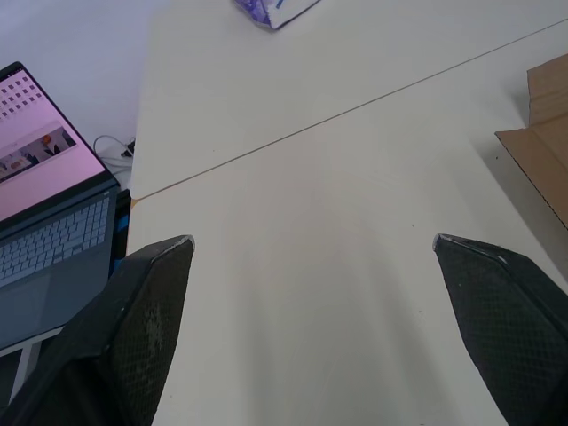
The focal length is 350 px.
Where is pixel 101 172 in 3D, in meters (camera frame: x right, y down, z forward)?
(-0.369, -0.085, 0.706)

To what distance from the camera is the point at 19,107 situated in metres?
0.639

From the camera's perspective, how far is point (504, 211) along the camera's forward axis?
0.223m

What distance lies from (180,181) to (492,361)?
1.057 ft

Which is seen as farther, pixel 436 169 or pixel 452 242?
pixel 436 169

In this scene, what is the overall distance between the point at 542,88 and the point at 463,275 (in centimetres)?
22.4

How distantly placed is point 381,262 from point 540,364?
171 millimetres

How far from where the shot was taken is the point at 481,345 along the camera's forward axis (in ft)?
0.260

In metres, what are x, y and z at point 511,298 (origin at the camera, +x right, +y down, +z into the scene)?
(0.044, 0.016, 0.067)

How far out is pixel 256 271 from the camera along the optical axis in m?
0.258

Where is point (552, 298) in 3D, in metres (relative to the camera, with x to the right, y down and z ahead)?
(0.048, 0.015, 0.062)

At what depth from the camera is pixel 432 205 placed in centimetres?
24.2

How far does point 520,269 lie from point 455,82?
0.926ft

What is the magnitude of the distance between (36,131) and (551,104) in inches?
31.02

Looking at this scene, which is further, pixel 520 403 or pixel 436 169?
pixel 436 169

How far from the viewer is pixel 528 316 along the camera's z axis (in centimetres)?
6.3

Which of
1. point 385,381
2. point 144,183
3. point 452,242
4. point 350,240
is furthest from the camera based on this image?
point 144,183

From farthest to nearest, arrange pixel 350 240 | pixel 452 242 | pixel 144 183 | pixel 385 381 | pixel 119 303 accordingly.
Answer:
pixel 144 183
pixel 350 240
pixel 385 381
pixel 452 242
pixel 119 303

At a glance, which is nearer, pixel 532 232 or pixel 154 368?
pixel 154 368

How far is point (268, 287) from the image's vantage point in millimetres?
248

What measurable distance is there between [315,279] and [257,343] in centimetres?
5.6

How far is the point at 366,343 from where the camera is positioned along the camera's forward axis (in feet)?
0.677

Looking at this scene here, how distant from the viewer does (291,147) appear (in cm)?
32.2
